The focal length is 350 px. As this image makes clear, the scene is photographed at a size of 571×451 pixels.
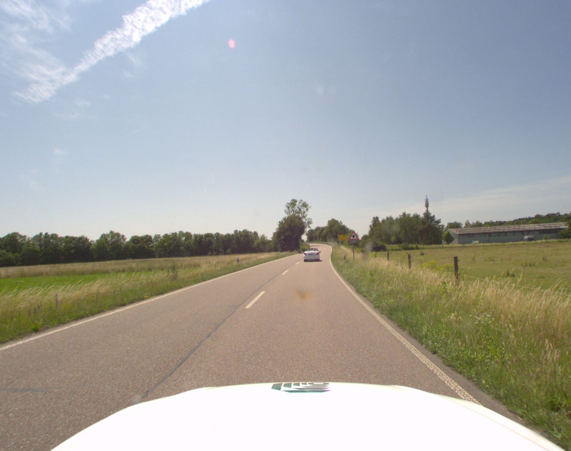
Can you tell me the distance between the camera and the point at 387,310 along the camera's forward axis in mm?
7781

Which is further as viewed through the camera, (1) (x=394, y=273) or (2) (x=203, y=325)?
(1) (x=394, y=273)

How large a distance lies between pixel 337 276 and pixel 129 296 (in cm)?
1082

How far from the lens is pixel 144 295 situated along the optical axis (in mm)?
11545

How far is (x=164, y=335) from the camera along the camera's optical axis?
6.30m

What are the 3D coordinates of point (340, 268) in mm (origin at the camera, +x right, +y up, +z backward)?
(3452, -2637, -21677)

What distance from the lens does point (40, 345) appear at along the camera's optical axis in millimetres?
5813

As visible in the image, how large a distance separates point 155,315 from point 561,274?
814 inches

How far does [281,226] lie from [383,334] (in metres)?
71.2

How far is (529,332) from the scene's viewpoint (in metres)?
4.80

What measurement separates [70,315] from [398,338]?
729 cm

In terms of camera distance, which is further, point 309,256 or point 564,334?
point 309,256

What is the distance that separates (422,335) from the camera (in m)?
5.65

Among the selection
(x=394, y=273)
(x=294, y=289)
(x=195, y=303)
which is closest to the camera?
(x=195, y=303)

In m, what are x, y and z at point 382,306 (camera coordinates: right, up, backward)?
(2.36, -1.94, -8.32)

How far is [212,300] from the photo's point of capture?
10849 millimetres

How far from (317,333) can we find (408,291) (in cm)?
429

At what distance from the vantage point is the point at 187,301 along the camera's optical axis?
10624mm

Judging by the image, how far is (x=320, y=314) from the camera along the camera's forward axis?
8075 millimetres

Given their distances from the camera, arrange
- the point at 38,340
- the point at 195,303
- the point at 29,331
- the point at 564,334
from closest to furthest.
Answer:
the point at 564,334 → the point at 38,340 → the point at 29,331 → the point at 195,303

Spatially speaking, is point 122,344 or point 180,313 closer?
point 122,344

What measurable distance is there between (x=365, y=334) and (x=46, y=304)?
885cm

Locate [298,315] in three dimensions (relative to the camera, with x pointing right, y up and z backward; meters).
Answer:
(0.32, -2.07, -8.00)
